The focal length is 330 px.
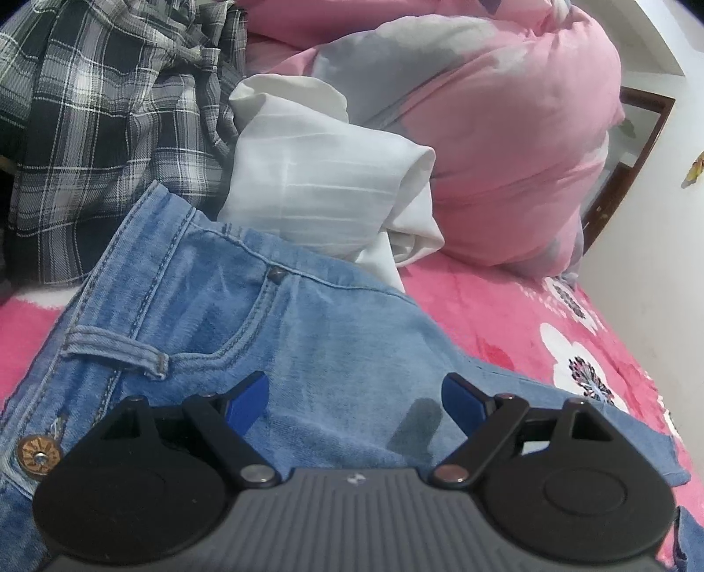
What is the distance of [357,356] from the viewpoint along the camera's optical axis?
0.19m

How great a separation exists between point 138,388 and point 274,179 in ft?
0.52

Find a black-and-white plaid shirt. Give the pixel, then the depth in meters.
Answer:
(101, 115), 0.112 meters

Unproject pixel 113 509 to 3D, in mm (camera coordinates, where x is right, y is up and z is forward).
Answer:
(-47, -40, 41)

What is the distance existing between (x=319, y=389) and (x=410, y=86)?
27.5 cm

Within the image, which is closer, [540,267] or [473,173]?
[473,173]

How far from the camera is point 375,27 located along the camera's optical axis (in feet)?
0.78

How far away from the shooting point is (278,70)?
0.24 metres

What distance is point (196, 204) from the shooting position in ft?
0.66

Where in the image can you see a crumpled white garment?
(317, 189)

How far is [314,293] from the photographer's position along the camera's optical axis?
20.7cm

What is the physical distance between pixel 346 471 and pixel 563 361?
43.2cm

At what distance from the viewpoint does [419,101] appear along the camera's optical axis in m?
0.27

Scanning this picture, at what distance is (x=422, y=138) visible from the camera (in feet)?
0.98

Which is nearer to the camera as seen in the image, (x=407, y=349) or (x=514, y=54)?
(x=407, y=349)

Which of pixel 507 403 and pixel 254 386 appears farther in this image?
pixel 254 386

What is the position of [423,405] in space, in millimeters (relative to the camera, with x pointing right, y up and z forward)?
(38, -57, 174)

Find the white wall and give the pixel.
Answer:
[660, 264]

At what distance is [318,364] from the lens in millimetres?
172

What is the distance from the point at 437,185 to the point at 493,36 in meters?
0.18

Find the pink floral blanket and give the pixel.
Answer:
(550,352)
